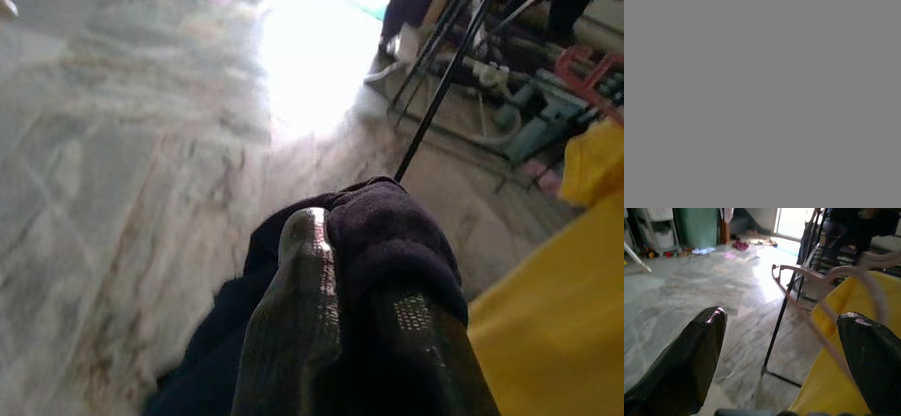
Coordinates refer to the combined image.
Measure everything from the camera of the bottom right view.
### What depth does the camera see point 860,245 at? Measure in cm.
Approximately 91.3 centimetres

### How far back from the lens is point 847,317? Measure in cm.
Approximately 9.3 centimetres

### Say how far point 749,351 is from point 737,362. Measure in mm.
Approximately 94 millimetres

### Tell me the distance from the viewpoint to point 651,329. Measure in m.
Approximately 1.017 metres

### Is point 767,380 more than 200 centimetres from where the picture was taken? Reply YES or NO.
NO

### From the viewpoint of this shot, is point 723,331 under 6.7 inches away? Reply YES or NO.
YES

